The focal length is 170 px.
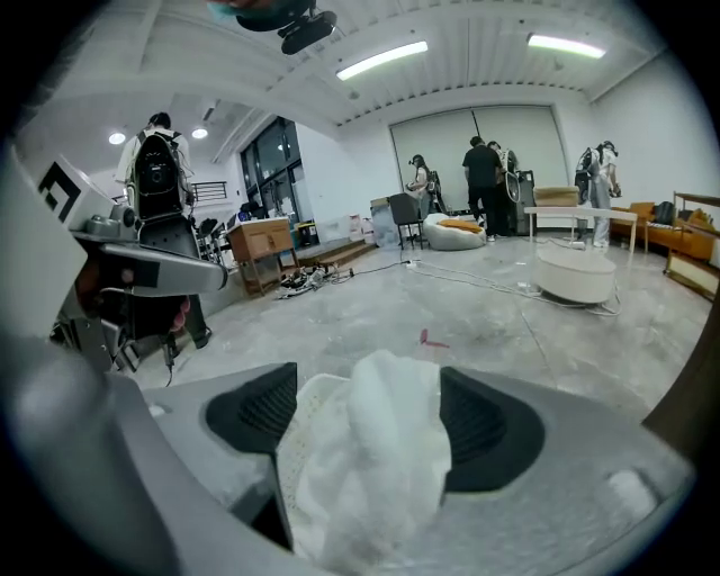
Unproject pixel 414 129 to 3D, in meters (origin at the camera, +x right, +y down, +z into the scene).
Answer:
(1.053, -3.150, 2.743)

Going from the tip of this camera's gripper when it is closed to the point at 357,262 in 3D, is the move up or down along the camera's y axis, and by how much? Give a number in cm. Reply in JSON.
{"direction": "up", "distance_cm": 32.2}

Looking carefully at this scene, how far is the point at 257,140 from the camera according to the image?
4.588m

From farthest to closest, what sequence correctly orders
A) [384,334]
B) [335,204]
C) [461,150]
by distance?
[335,204], [461,150], [384,334]

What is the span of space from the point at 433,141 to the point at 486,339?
3863 mm

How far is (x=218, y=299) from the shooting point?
1.489 meters

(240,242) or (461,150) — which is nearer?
(240,242)

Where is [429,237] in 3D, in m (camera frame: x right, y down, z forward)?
(0.882, -0.602, 2.167)

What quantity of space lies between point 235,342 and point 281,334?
0.311 m

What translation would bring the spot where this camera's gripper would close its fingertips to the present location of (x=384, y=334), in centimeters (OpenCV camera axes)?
(9.4, 16.3, 58.3)

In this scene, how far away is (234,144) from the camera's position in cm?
453.2

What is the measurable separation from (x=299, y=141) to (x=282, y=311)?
4.821 m

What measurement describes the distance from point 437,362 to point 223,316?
1.692 m

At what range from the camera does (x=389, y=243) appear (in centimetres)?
318.3

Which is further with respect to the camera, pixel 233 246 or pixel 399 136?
pixel 399 136

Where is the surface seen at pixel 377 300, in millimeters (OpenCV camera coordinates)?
(85, 109, 1018)

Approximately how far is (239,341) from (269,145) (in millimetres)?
6688

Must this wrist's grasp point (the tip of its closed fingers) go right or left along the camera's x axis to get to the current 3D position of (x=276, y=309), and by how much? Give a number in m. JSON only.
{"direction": "left", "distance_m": 0.645}

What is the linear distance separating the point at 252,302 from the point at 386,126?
156.64 inches

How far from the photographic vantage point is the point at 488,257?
4.708ft

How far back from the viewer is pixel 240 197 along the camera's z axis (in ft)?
18.243

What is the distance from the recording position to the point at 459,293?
2.931 ft

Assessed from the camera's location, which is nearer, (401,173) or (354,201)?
(401,173)

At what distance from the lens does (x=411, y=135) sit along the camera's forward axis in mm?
2822

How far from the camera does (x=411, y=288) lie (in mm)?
1095

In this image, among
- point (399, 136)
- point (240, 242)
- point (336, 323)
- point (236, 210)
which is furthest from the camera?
point (236, 210)

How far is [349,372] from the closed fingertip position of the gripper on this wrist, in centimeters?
48.2
